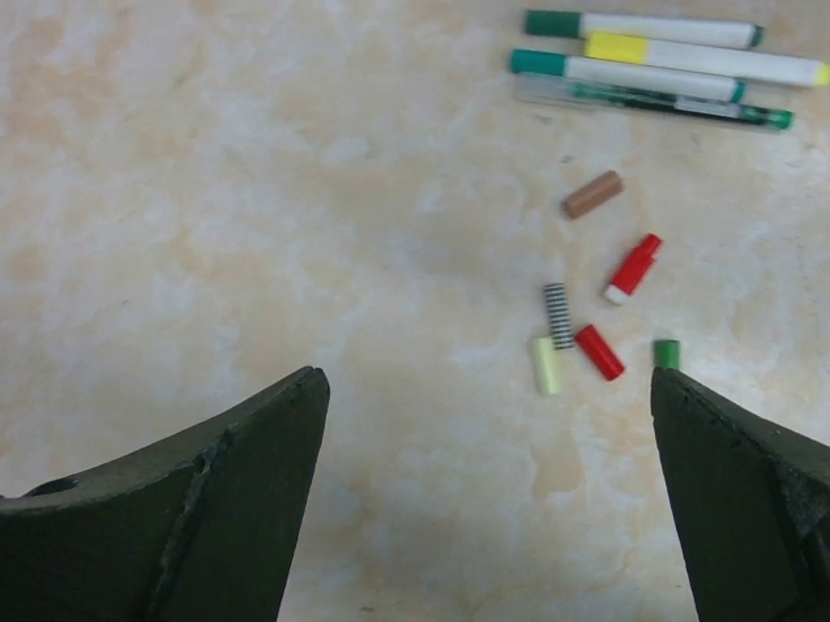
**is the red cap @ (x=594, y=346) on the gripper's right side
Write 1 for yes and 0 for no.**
1

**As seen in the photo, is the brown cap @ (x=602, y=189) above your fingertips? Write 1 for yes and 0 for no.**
1.

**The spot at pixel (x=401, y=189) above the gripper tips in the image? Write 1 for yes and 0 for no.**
1.

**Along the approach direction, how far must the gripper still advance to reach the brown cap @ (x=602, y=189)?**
15.7 cm.

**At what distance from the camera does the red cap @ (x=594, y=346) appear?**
29.7 cm.

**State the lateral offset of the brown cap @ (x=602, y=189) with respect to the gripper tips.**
6.0 cm right.

